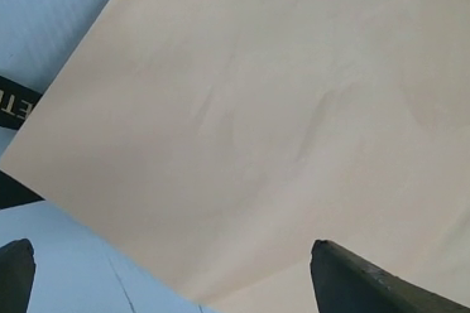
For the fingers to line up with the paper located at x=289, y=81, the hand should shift 6.4 centimeters right.
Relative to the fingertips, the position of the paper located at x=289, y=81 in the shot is higher.
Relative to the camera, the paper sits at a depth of 27.2 centimeters.
